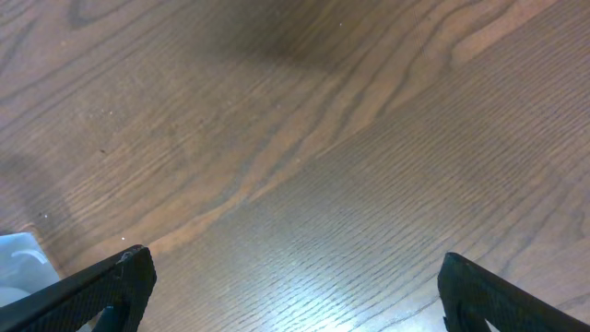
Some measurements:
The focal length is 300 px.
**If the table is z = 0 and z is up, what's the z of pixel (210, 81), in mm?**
about 0 millimeters

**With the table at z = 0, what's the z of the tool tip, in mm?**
about 189 millimeters

